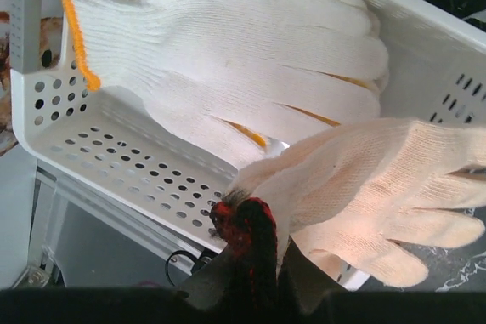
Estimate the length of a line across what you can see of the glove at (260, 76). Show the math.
Actual size ≈ 22.9 cm
Edges: (85, 76), (384, 76)
Apparent size = 384 − 85 = 299 px
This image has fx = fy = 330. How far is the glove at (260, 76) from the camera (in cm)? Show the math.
Distance = focal length × actual size / apparent size = 330 × 22.9 / 299 = 25.3 cm
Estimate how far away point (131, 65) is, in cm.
25.9
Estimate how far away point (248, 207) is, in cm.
11.5
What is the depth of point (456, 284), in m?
0.32
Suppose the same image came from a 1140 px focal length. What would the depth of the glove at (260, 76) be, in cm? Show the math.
Distance = focal length × actual size / apparent size = 1140 × 22.9 / 299 = 87.3 cm
